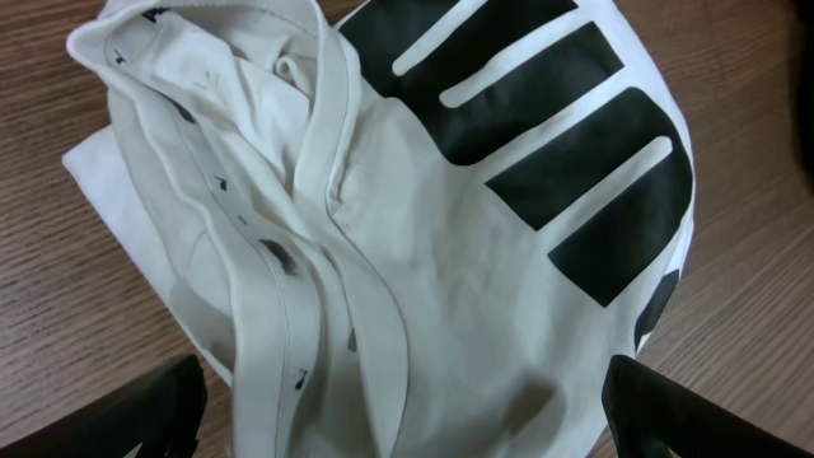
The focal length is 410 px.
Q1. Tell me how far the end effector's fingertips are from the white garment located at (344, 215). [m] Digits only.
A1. 0.06

